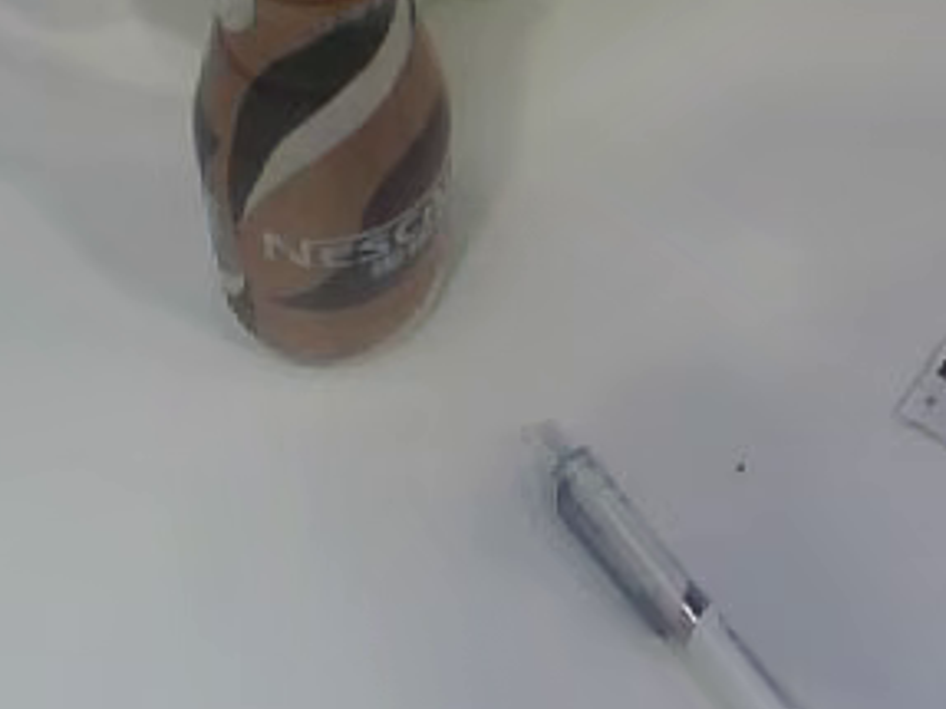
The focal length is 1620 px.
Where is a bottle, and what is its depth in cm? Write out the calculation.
Pixel: (321, 107)
Endpoints: (206, 61), (436, 61)
Span in the image = 436 − 206 = 230 px
True span ≈ 4.7 cm
Depth = focal length × true span ÷ span in the image = 1620 × 4.7 ÷ 230 = 33.1 cm
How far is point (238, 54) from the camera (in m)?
0.317
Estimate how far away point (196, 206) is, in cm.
43.4
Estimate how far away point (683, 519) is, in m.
0.400
